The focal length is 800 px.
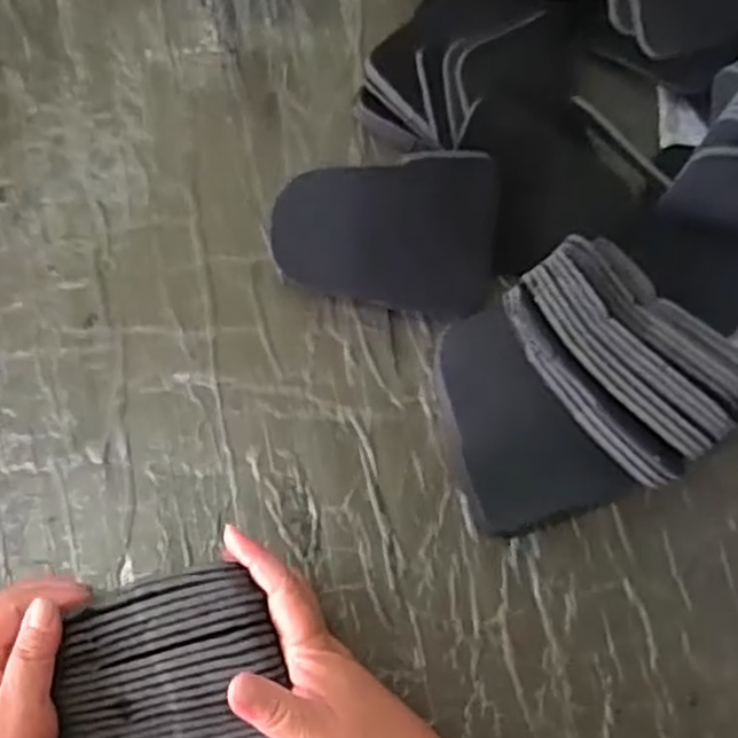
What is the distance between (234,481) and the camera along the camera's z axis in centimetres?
50.0

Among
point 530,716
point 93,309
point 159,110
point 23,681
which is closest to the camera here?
point 23,681

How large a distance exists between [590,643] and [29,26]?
564mm

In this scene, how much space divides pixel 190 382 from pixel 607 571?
11.45 inches

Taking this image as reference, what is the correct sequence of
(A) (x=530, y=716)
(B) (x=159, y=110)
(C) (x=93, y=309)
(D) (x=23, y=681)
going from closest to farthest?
1. (D) (x=23, y=681)
2. (A) (x=530, y=716)
3. (C) (x=93, y=309)
4. (B) (x=159, y=110)

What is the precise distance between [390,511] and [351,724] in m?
0.171

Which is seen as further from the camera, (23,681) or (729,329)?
(729,329)

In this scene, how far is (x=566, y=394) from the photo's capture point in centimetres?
46.2

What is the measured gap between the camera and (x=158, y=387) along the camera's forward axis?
515mm

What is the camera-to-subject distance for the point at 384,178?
0.525 metres

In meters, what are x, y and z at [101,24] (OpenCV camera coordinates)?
(-0.194, -0.241, 0.593)

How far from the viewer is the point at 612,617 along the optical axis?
0.502 meters

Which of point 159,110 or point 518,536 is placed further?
point 159,110

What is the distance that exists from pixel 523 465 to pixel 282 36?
34.9 cm

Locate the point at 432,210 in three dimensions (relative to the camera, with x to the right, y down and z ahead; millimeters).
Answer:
(36, -95, 532)

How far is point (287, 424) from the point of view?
0.516m

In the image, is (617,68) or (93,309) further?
(617,68)

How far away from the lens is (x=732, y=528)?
0.530 meters

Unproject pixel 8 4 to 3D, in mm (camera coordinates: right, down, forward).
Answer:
(-259, -255, 585)

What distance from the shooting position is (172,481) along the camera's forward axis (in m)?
0.496

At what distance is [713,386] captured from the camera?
462mm

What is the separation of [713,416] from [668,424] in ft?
0.072

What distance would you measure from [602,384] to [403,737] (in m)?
0.219
